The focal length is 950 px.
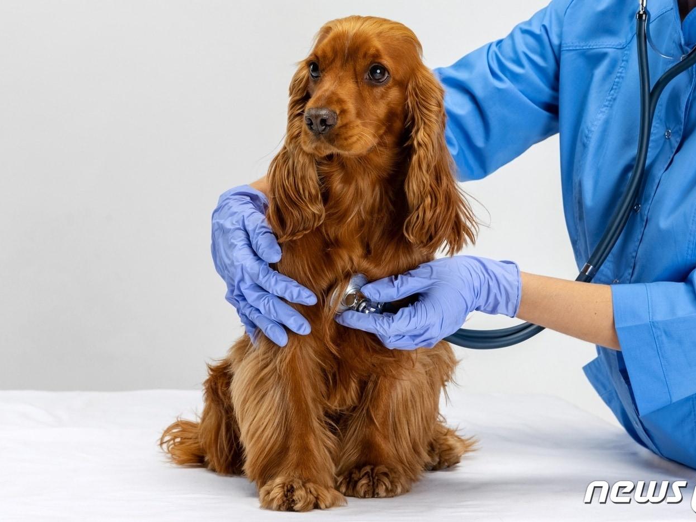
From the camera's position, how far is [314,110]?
7.22 feet

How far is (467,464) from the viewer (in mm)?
2892

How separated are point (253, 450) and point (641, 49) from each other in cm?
157

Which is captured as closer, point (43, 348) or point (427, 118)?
point (427, 118)

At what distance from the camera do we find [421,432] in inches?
104

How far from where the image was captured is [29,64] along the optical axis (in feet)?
15.2

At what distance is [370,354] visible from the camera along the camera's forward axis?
249cm

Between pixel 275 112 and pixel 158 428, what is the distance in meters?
1.96

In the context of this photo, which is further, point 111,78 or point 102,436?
point 111,78

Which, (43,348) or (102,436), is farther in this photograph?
(43,348)

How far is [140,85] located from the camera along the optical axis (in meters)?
4.64

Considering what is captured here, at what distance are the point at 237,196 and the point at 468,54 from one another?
100 centimetres

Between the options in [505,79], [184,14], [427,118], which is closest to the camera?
[427,118]

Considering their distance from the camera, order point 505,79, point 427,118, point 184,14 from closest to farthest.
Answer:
point 427,118 < point 505,79 < point 184,14

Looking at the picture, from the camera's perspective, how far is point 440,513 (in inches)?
89.6

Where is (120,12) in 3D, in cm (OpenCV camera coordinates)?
(-110, -120, 462)

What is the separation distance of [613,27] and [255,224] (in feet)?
4.37

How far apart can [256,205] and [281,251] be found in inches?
16.6

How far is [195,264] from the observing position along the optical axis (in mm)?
4737

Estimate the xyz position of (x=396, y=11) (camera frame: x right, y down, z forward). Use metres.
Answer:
(0.23, -1.18, 4.51)

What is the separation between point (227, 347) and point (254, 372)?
7.59 feet

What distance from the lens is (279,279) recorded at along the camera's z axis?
242cm

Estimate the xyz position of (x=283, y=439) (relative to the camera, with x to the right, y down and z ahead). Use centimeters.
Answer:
(-17, 46, 246)
